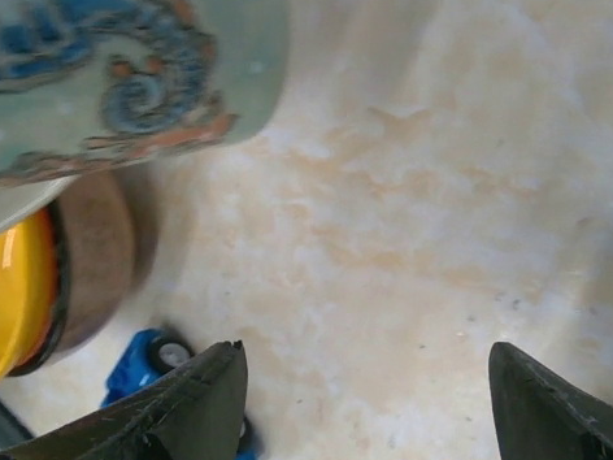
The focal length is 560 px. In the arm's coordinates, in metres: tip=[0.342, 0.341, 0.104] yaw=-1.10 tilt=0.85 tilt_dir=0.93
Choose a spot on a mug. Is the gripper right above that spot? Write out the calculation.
Mug: at (27, 73)
Where the gripper would land: (465, 301)
Offset right in the picture ≈ -0.049 m
Offset up in the picture ≈ 0.065 m
Picture right, in the arm's axes = (cos(yaw), sin(yaw)) = (cos(-1.10), sin(-1.10)) = (0.454, -0.891)
Picture up, in the arm's axes = (-sin(yaw), cos(yaw)) = (0.891, 0.454)
Move = offset right * picture right + offset up * picture up = -0.049 * (0.454, -0.891) + 0.065 * (0.891, 0.454) = (0.036, 0.073) m
Target = tip + move = (0.342, 0.341) + (0.036, 0.073) = (0.378, 0.414) m
Distance to move = sqrt(0.036^2 + 0.073^2) = 0.081 m
Lined up (within 0.02 m)? 0.081 >= 0.02, so no
